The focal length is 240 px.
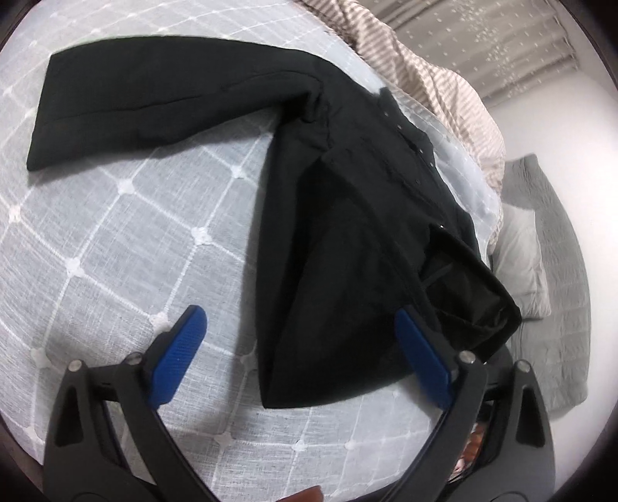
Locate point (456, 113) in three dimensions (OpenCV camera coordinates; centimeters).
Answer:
(59.9, -50.1, 66.3)

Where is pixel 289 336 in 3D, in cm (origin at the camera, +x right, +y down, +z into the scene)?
(-0.6, 5.2, 12.6)

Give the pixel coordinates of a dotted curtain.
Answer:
[483,38]

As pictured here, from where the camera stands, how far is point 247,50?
186 millimetres

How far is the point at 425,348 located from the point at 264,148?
0.19 meters

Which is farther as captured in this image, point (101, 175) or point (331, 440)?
point (331, 440)

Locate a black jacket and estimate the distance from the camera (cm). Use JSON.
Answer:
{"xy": [347, 239], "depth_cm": 15.5}

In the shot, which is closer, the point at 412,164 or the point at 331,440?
the point at 331,440

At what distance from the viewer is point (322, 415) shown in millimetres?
149

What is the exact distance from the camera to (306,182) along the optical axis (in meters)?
0.20

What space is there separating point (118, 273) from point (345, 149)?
0.25m

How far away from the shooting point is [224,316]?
13.5 cm

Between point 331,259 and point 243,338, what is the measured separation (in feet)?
0.24

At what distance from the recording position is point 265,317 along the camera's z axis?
0.14 metres

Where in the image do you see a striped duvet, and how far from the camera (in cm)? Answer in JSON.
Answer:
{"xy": [425, 85], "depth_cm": 57.8}

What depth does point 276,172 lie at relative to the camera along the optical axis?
0.614 ft

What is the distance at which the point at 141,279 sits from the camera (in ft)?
0.36

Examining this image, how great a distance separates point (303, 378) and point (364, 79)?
0.60m

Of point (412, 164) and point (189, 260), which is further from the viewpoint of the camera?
point (412, 164)

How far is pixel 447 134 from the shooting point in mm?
630
